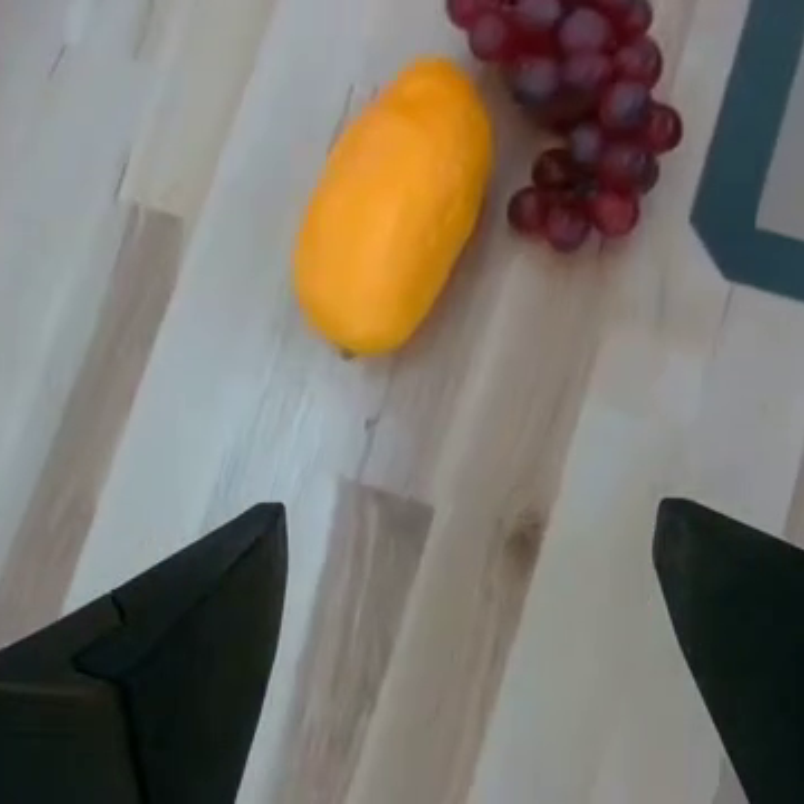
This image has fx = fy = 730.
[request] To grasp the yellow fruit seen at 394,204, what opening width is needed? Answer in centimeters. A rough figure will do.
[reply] 6 centimeters
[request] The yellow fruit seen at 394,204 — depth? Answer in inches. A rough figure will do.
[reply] 10 inches
